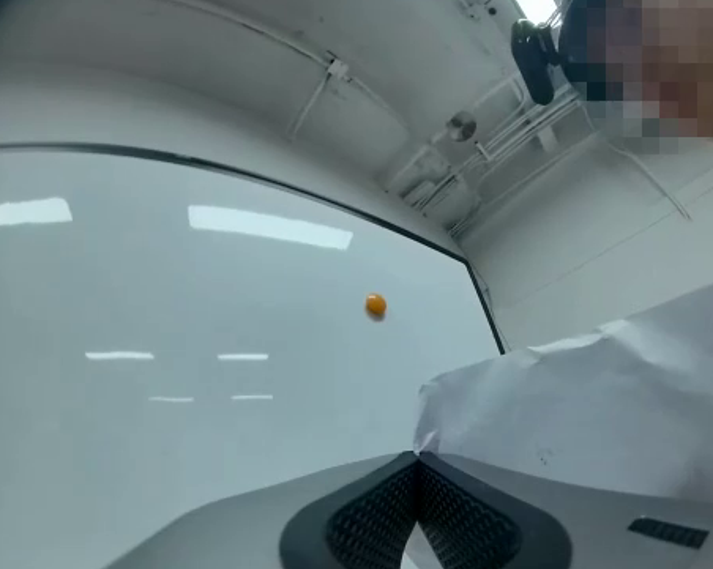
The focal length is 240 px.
(1) how far away is the point at (226, 301) from the camera in this shot
Options: 0.1 m | 0.2 m
Solution: 0.2 m
(2) Which is the more faraway one, the point at (633, 295) or the point at (470, 257)?
Options: the point at (633, 295) | the point at (470, 257)
Solution: the point at (470, 257)
(3) I'd like the distance from the camera to the point at (380, 171).
Options: 1.8 m | 3.8 m
Solution: 1.8 m
